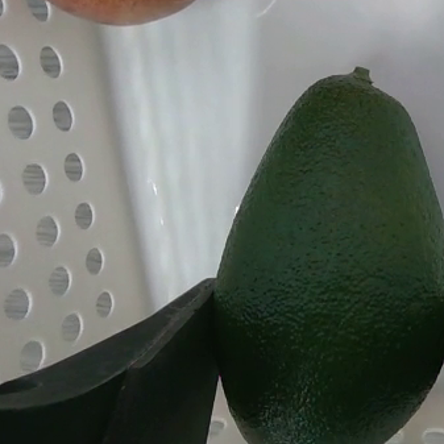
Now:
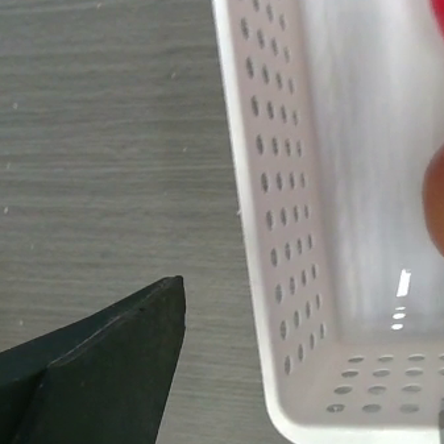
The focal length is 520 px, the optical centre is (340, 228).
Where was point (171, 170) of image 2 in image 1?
hidden
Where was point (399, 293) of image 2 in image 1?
out of view
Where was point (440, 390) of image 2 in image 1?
out of view
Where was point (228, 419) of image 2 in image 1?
out of view
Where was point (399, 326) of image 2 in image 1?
out of view
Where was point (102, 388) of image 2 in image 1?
on the gripper
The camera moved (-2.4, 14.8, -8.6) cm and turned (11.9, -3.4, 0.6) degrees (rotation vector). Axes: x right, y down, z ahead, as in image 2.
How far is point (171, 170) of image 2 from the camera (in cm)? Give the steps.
Match in image 1: hidden, so can't triangulate
Depth by eye ≈ 28.7 cm
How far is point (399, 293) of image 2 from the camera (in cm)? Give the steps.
Match in image 1: out of view, so can't triangulate
Depth by eye ≈ 26.7 cm
